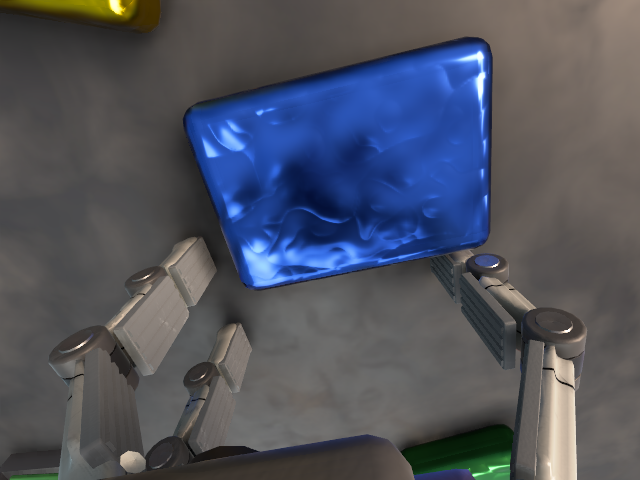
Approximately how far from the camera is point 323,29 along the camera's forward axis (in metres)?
0.117

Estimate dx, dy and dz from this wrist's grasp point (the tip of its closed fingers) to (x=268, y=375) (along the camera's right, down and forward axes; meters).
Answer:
(-0.035, 0.060, 0.039)

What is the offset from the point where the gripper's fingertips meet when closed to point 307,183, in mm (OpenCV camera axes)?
(-8, -44, -37)

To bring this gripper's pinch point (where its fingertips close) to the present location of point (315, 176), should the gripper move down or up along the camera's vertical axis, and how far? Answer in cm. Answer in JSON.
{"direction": "up", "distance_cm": 4.6}

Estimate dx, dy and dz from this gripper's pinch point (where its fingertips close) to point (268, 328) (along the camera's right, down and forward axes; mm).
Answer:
(-32, 27, 24)

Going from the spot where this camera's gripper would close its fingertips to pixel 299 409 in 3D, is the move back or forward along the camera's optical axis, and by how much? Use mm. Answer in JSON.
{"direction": "forward", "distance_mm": 52}

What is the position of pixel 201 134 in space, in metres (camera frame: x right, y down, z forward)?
(-0.041, -0.036, 0.108)

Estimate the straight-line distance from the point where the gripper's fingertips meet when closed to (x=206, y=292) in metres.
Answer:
0.065

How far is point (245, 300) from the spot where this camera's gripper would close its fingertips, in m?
0.047

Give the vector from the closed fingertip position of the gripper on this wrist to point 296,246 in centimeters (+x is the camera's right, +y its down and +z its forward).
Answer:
(-1.3, -2.0, -2.6)

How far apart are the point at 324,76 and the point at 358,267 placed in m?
0.073

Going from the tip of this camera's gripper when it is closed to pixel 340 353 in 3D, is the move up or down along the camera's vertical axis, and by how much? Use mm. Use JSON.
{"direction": "down", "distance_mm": 44}

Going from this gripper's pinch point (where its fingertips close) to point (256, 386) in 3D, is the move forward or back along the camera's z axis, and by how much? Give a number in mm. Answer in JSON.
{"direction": "forward", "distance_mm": 42}

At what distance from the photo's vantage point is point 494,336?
10.1cm

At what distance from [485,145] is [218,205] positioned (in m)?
0.101

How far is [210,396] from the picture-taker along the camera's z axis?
0.131 meters

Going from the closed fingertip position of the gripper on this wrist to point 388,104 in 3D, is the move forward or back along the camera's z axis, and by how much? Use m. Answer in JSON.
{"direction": "back", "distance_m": 0.048}

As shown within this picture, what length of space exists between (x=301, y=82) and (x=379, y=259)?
73mm

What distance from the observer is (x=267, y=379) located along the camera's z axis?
192 mm

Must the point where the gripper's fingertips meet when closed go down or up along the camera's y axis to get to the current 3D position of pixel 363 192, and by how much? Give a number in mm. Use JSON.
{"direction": "up", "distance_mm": 41}
